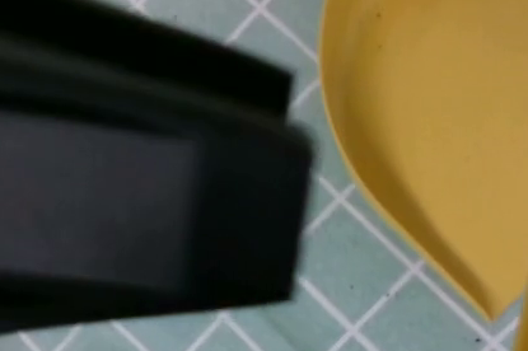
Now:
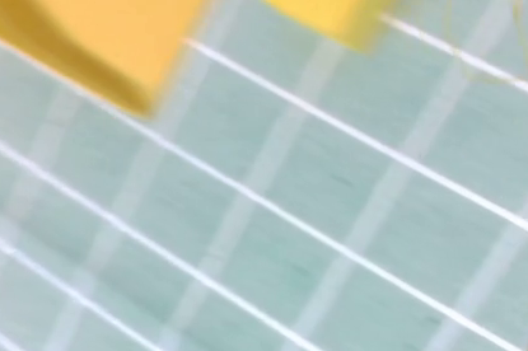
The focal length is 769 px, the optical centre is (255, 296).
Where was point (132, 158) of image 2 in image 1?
[465, 347]
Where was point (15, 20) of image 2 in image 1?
[390, 195]
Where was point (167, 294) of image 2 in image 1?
out of view
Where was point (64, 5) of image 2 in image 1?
[438, 196]
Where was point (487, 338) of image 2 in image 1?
out of view
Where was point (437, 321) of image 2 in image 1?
out of view
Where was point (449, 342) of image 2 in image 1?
out of view
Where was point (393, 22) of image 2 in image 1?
out of view
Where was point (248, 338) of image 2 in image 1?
out of view
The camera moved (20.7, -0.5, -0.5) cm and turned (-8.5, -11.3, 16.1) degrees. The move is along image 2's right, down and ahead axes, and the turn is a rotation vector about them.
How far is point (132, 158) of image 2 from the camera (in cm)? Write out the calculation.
Match in image 1: (465, 347)
Lens distortion: small
With the camera's turn undone = (465, 347) rotated by (8.5, 11.3, -16.1) degrees = (630, 145)
Disparity in x = 630 - 132 = 498 px
Pixels from centre = 630 - 255 = 375 px
Depth = (focal length × move right - pixels from centre × move ahead) / disparity = (769 × 20.7 - 375 × (-0.5)) / 498 = (15918.3 - (-187.5)) / 498 = 16105.8 / 498 = 32.3 cm
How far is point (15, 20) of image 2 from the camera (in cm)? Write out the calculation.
Match in image 1: (390, 195)
Lens distortion: small
With the camera's turn undone = (390, 195) rotated by (8.5, 11.3, -16.1) degrees = (506, 9)
Disparity in x = 506 - 15 = 491 px
Pixels from centre = 506 - 255 = 251 px
Depth = (focal length × move right - pixels from centre × move ahead) / disparity = (769 × 20.7 - 251 × (-0.5)) / 491 = (15918.3 - (-125.5)) / 491 = 16043.8 / 491 = 32.7 cm
